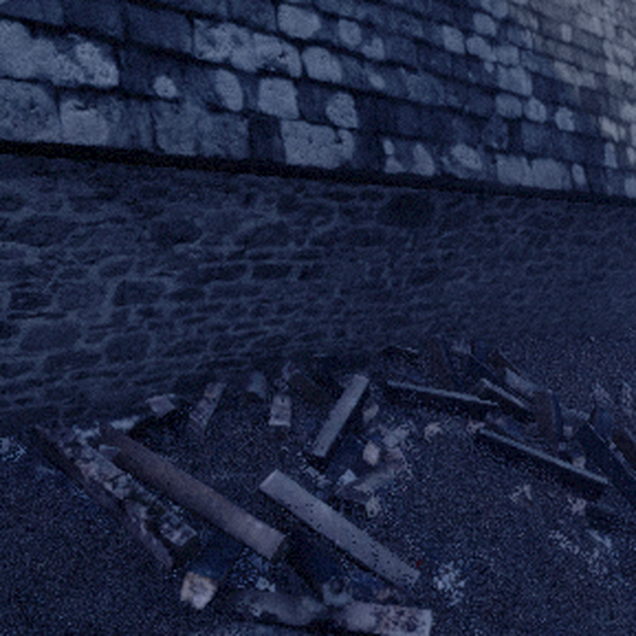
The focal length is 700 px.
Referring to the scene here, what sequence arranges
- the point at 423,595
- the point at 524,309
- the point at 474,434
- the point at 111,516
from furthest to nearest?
the point at 524,309 → the point at 474,434 → the point at 423,595 → the point at 111,516

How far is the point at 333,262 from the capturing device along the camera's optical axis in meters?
6.45

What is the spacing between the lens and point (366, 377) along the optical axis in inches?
316

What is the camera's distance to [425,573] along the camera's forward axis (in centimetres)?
627

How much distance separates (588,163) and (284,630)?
5720 mm

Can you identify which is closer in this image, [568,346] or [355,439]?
[355,439]

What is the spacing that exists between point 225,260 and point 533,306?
506cm

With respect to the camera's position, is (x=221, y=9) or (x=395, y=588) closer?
(x=221, y=9)

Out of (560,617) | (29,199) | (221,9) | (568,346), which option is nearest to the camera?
(29,199)

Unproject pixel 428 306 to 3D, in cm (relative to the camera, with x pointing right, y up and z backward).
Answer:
(127, 12, -783)

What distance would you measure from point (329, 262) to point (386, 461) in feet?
7.16

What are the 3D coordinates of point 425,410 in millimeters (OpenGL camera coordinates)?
(1220, -1023, -7682)

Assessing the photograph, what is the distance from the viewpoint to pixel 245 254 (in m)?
5.80

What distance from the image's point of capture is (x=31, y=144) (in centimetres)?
411

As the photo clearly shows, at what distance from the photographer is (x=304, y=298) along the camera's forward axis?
659 cm

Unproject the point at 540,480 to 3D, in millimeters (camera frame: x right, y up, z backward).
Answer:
(2373, -1726, -7235)

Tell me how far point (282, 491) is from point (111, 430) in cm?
154

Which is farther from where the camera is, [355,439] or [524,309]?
[524,309]

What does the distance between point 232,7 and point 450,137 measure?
2.23 metres

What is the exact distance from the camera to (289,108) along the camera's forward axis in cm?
515

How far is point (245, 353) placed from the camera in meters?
6.71

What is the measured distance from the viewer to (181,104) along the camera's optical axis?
4.63m

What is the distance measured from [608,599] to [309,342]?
3.74 m
